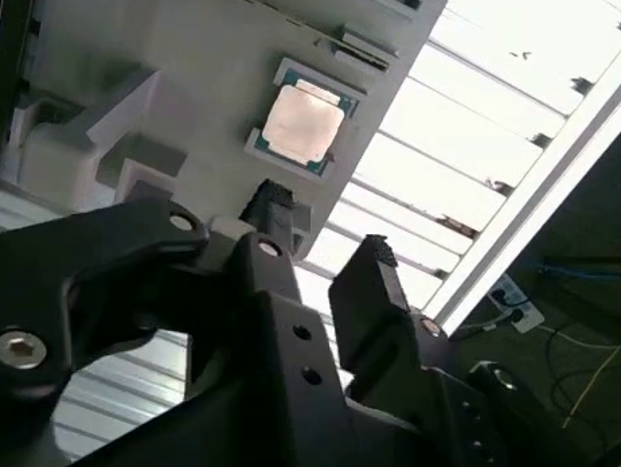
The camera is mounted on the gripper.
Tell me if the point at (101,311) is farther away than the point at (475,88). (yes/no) No.
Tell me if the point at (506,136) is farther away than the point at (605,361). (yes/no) No.
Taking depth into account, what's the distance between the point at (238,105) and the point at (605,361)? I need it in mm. 1502
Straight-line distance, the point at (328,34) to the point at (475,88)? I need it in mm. 100
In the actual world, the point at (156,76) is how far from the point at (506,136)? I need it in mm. 231
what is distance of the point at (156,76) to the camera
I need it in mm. 335
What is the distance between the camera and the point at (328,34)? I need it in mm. 326
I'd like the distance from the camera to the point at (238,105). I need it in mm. 346
